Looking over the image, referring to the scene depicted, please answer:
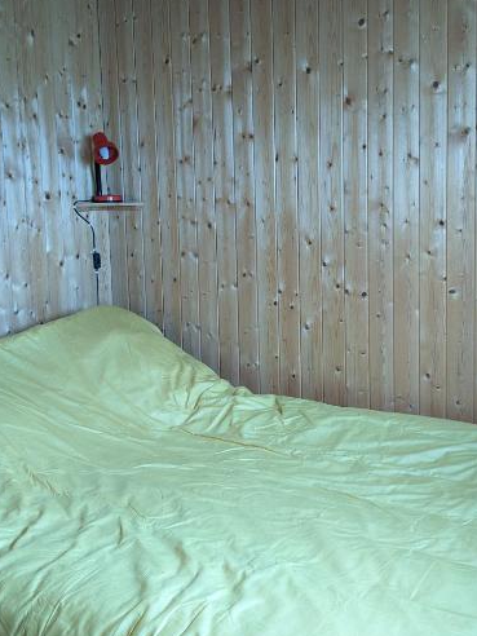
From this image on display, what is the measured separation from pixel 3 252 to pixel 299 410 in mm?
1287

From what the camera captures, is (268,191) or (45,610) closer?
(45,610)

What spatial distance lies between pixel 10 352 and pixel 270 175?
1.21m

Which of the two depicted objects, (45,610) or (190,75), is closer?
(45,610)

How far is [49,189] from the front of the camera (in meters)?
3.36

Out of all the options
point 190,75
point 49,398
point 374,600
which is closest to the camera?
point 374,600

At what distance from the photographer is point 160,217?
3555 millimetres

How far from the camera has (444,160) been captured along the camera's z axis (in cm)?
289

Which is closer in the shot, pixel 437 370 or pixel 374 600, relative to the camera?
pixel 374 600

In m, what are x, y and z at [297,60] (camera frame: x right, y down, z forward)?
(0.23, -1.00, 3.13)

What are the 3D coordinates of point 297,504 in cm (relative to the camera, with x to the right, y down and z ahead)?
(16, 50, 225)

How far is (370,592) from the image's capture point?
1770 mm

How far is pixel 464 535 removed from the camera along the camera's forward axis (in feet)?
6.66

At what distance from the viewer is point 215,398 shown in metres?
3.14

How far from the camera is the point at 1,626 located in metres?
1.90

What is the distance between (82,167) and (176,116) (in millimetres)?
465

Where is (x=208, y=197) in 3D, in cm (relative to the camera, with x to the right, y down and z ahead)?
(-12, -51, 342)

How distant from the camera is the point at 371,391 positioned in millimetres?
3194

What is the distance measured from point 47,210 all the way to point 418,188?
4.89 ft

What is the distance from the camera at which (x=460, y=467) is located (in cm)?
249

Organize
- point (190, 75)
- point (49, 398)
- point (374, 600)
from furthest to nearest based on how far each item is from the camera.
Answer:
point (190, 75), point (49, 398), point (374, 600)

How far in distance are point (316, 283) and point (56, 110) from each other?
1297mm

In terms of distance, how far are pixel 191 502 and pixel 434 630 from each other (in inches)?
33.6
